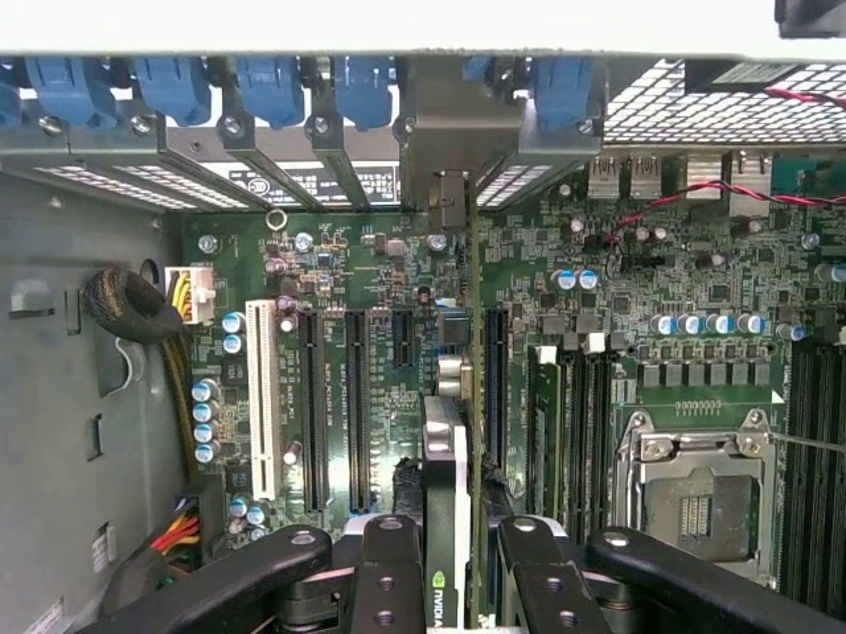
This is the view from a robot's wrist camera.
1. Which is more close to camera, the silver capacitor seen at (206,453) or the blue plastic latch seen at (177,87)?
the blue plastic latch
